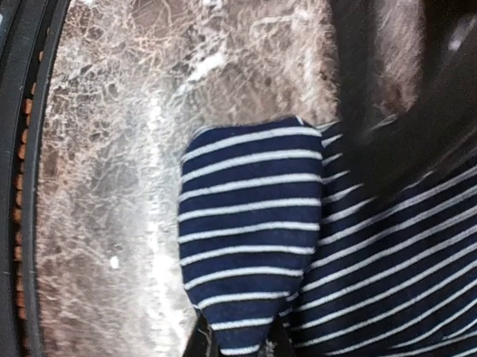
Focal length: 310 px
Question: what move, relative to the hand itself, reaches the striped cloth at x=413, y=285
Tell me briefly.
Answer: 0.061 m right, 0.015 m up and 0.005 m forward, gripper frame.

